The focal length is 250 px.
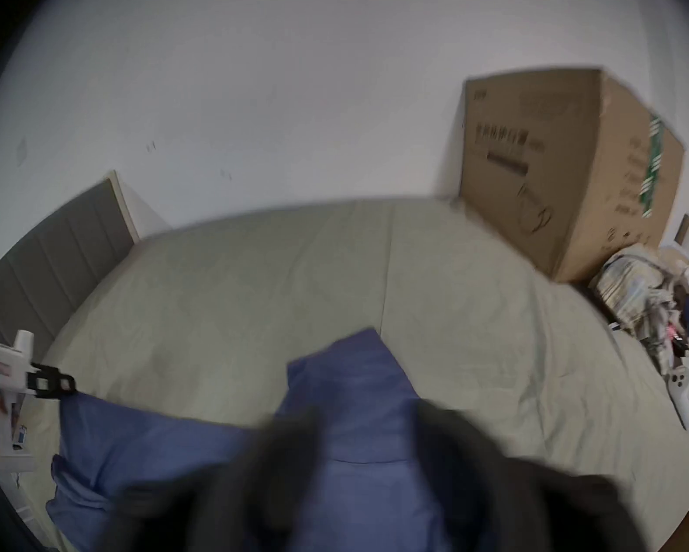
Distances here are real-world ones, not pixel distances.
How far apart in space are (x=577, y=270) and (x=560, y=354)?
27.0 cm

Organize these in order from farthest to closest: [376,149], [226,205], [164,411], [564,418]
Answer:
1. [226,205]
2. [376,149]
3. [164,411]
4. [564,418]

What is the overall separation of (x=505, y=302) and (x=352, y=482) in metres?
0.390

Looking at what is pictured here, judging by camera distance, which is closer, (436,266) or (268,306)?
(268,306)

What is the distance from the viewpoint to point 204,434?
246mm

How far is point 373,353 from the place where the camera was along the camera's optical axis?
1.091ft

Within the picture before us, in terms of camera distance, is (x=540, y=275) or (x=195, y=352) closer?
(x=195, y=352)

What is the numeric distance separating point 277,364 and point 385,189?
2.641 feet

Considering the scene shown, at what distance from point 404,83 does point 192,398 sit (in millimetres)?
1040

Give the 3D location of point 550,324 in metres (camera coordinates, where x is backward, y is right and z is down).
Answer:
(-0.332, 0.365, 0.080)

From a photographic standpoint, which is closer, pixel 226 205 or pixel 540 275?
pixel 540 275

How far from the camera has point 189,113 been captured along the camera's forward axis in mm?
718

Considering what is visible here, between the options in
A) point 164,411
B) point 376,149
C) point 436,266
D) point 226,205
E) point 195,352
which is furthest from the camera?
point 226,205

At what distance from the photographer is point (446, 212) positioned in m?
0.752

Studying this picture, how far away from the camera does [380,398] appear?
0.276 metres

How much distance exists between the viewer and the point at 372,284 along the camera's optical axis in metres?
0.469

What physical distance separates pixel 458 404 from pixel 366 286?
10.54 inches

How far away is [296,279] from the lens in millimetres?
502

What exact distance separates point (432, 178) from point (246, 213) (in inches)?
30.16

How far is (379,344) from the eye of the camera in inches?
13.58

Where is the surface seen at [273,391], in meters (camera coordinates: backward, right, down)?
(-0.301, -0.098, 0.152)

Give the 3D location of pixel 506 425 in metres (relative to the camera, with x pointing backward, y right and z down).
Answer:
(-0.218, 0.193, 0.179)

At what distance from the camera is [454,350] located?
324 mm
